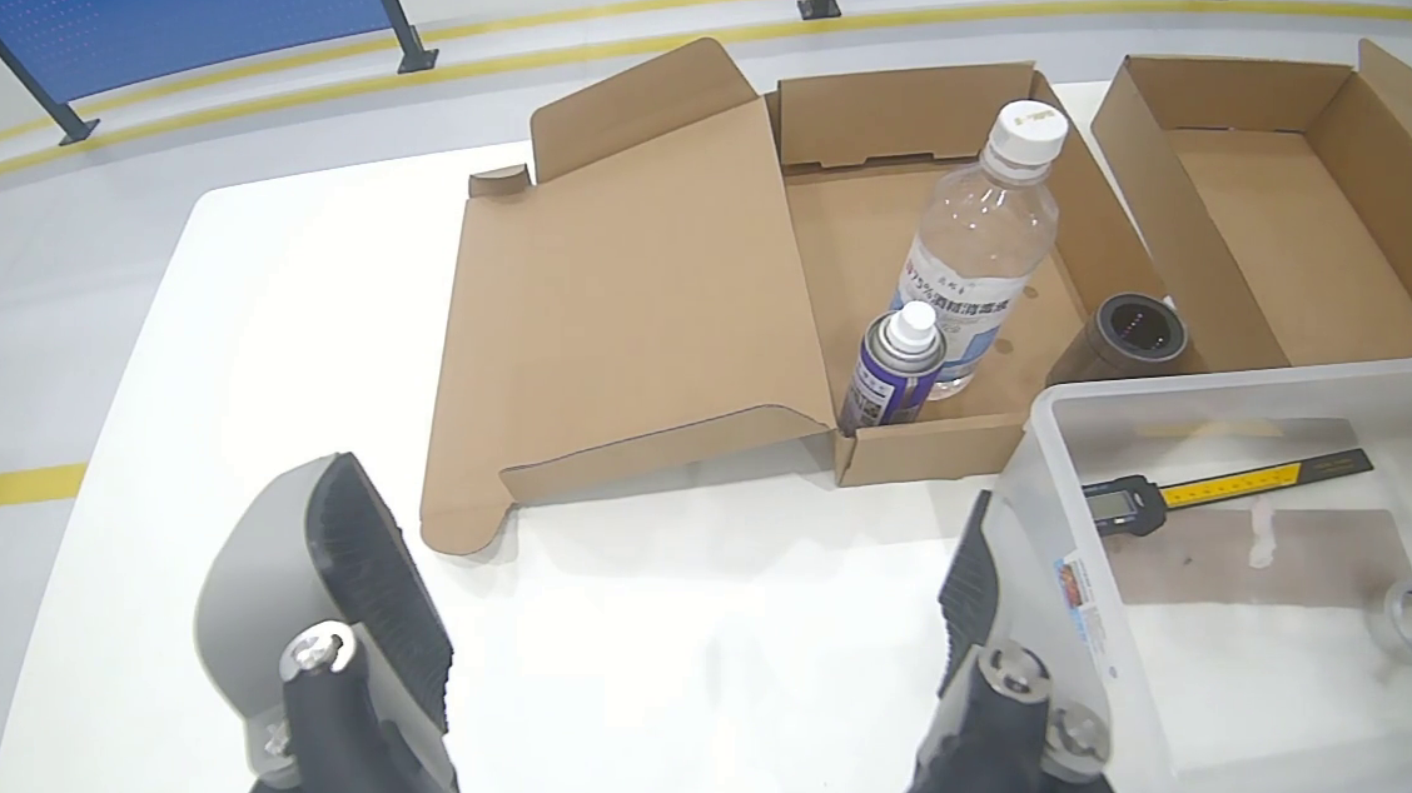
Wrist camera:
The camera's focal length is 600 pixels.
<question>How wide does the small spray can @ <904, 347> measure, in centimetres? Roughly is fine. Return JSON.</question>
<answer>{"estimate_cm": 4}</answer>
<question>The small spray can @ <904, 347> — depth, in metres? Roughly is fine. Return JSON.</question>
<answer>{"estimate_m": 0.30}</answer>
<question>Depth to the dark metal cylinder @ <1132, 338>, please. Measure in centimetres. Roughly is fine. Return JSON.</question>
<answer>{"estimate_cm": 35}</answer>
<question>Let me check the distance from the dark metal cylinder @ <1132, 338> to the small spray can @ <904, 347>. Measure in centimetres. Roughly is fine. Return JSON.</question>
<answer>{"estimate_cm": 16}</answer>
